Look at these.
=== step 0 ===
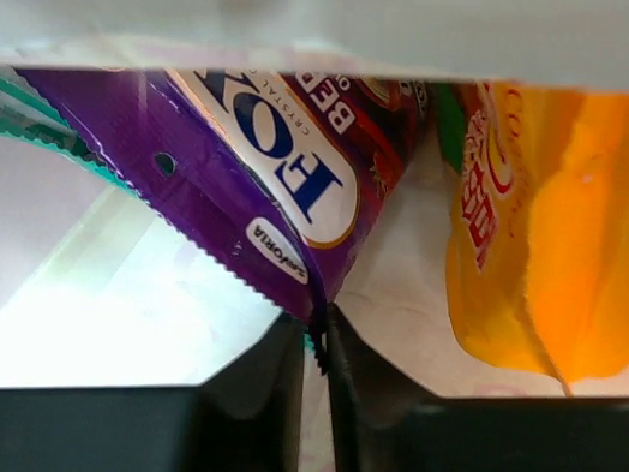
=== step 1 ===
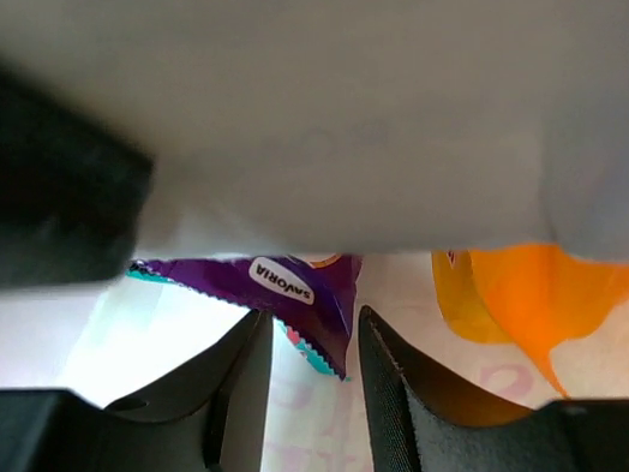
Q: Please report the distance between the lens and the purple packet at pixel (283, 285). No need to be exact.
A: 134 millimeters
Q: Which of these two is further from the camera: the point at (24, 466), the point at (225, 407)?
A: The point at (225, 407)
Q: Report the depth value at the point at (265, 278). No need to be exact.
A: 130 millimeters
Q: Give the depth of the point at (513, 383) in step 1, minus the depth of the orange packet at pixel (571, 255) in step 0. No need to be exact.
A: 88 millimeters
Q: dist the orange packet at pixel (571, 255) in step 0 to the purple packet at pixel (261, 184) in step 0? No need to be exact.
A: 71 millimeters
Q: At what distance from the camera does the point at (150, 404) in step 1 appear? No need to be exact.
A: 73 millimeters
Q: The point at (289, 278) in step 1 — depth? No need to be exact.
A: 134 millimeters
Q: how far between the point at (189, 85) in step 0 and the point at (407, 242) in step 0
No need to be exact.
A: 114 millimeters
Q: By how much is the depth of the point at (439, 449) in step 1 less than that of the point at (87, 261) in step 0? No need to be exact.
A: 193 millimeters
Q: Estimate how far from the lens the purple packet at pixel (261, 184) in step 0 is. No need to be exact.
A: 117 millimeters
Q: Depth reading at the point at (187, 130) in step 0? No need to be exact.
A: 114 millimeters
